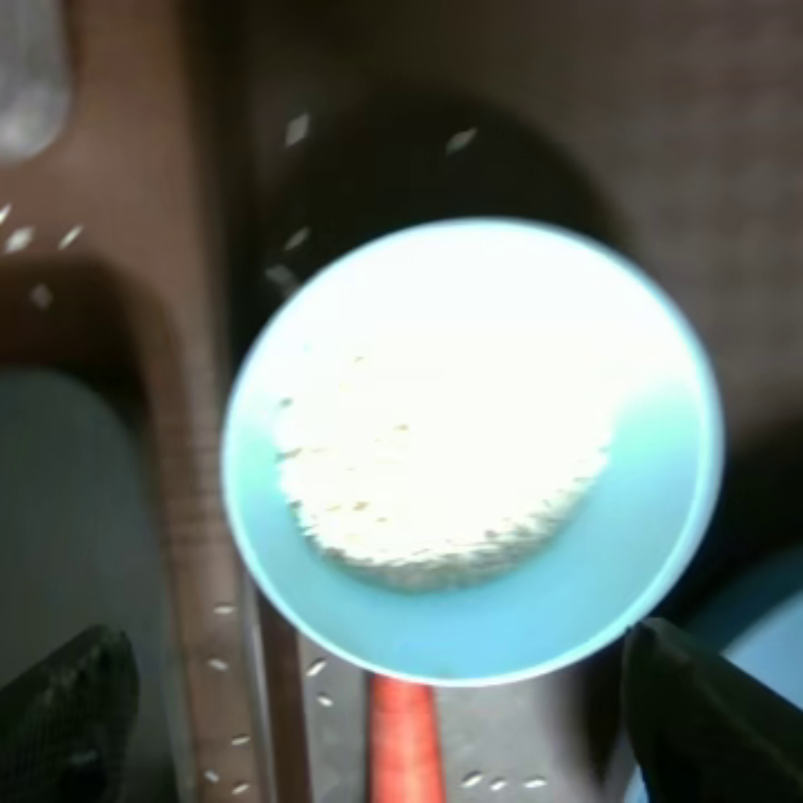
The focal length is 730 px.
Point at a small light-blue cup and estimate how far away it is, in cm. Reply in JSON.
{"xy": [496, 632], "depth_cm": 20.3}
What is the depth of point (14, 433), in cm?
21.6
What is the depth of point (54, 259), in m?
0.206
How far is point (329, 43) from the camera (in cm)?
19.4
